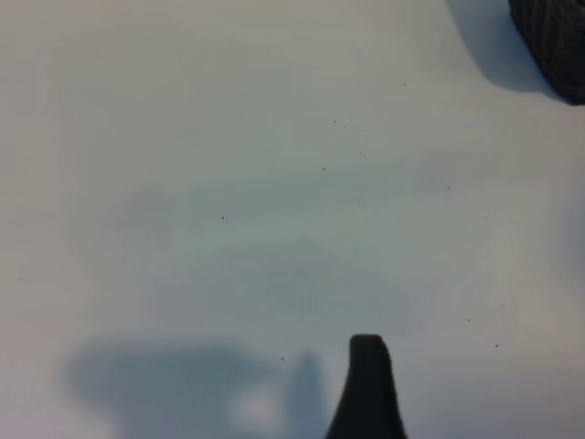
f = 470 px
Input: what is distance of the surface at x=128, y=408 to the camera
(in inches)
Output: Roughly 11.3 inches.
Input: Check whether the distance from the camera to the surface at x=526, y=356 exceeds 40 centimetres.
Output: No.
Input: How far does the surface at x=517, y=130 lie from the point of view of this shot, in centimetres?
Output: Roughly 38.3 centimetres.
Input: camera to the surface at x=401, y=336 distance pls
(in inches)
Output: Roughly 12.0 inches.
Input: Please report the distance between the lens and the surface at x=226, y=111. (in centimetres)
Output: Roughly 40.3 centimetres.
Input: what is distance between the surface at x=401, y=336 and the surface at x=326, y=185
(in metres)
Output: Roughly 0.124 metres.
